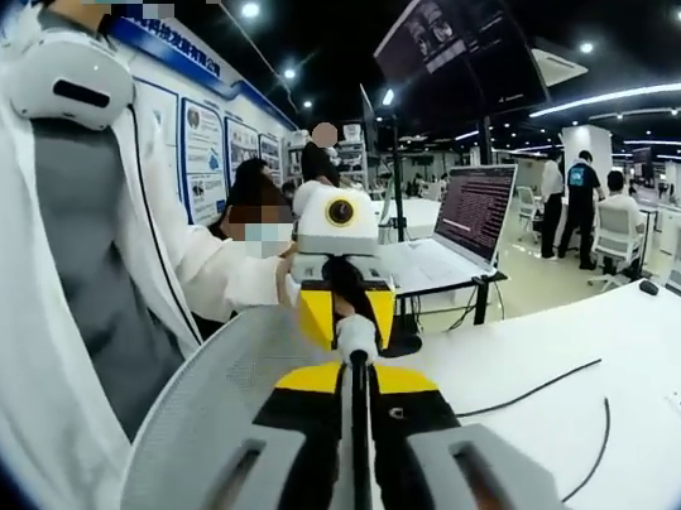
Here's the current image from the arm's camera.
Report the depth value at the gland near [356, 337].
a) 5.0 in
b) 8.4 in
Answer: a)
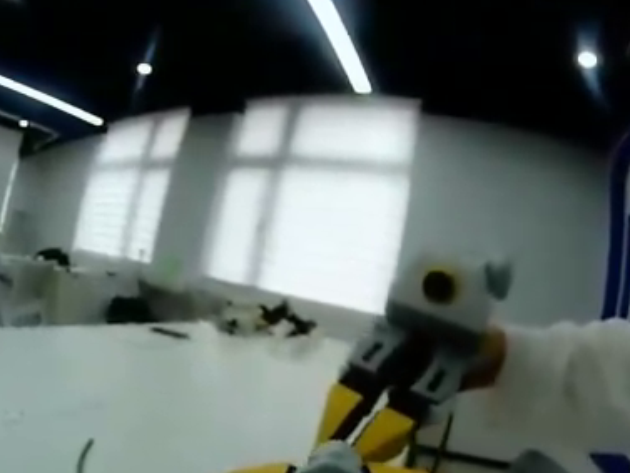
Report the depth value at the spot at pixel [350, 318].
a) 56.2 in
b) 99.5 in
c) 31.8 in
d) 18.0 in
Answer: b)
